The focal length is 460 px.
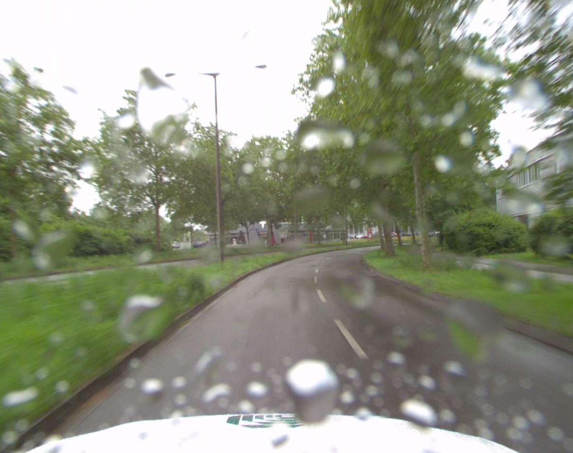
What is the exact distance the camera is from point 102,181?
35.4 m

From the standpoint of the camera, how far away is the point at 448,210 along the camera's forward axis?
57986 millimetres

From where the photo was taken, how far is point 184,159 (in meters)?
39.3

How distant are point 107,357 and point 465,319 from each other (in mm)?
7163

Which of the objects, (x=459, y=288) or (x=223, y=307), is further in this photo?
(x=459, y=288)

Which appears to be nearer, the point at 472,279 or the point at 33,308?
the point at 33,308

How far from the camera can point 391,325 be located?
8668 millimetres

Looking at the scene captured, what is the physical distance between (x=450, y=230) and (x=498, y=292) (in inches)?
1385

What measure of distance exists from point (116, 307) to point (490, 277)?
13083 mm

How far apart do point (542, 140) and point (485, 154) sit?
8.81 metres

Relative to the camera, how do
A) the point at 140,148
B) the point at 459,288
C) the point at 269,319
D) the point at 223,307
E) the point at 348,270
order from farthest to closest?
the point at 140,148, the point at 348,270, the point at 459,288, the point at 223,307, the point at 269,319

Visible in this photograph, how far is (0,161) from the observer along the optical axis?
73.5 ft

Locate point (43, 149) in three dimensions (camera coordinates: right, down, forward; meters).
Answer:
(-13.78, -4.30, 25.36)

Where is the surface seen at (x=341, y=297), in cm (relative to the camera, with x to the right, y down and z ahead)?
(149, 200, 1304)

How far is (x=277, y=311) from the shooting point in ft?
33.8

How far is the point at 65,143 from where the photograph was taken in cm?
2318

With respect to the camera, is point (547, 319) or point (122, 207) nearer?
point (547, 319)

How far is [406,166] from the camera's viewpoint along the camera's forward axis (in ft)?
62.0

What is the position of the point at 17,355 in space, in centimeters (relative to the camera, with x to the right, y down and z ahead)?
(-275, 130, 451)

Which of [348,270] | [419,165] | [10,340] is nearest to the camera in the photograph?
[10,340]

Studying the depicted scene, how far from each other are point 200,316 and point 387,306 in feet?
15.2

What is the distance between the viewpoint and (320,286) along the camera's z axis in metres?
16.7

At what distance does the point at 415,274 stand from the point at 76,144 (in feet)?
64.2
